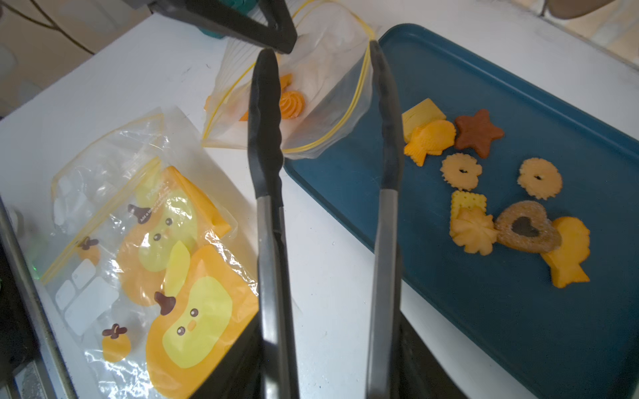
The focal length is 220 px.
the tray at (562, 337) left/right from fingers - Right by 8.5 inches.
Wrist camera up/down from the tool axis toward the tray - Down.
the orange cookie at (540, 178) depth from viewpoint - 9.6 inches.
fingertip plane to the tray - 2.7 inches.
